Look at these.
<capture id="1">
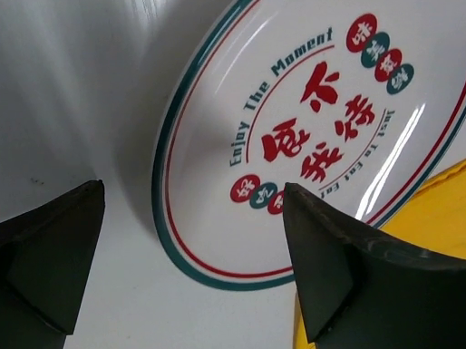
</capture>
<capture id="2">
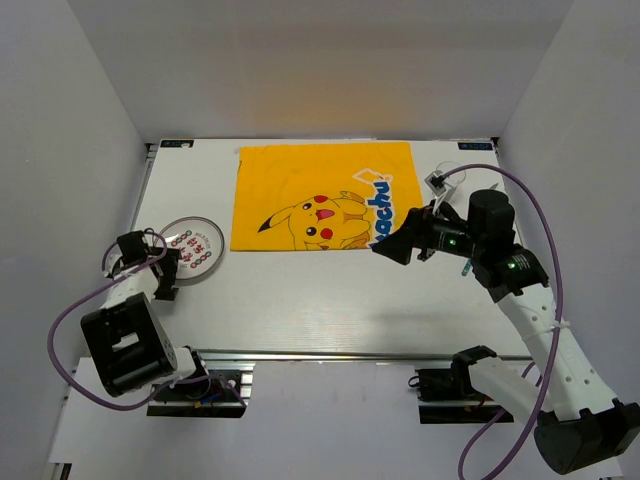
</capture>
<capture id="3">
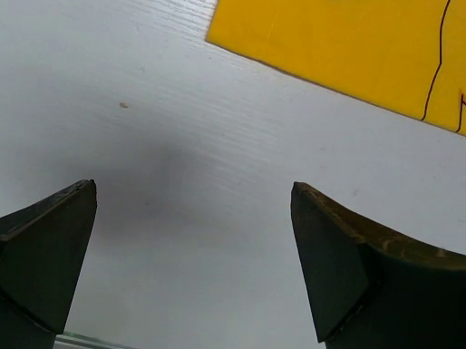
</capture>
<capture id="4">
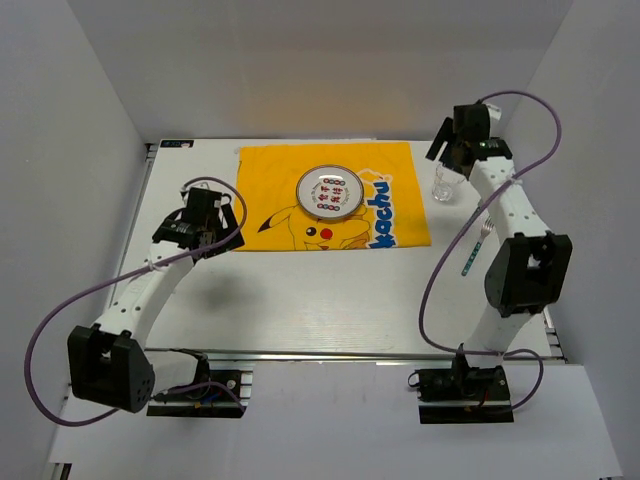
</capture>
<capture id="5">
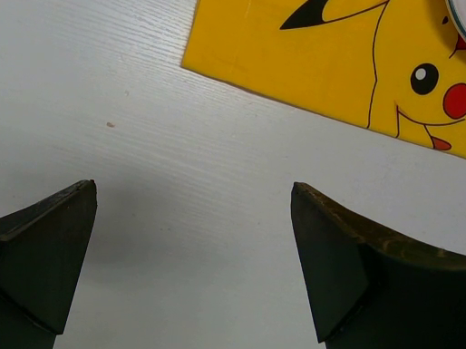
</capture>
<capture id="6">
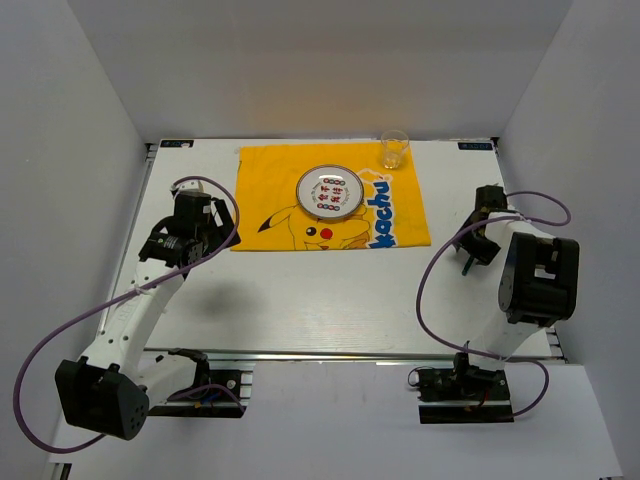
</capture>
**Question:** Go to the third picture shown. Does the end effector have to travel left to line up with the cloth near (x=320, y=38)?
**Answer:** nope

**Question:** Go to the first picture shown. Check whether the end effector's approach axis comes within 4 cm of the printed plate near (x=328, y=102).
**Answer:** nope

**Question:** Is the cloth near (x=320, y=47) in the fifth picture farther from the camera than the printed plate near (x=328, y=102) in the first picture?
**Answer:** yep

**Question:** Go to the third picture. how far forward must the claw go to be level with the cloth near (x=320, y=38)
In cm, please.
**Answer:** 14.5

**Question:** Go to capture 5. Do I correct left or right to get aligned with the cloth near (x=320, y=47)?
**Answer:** right

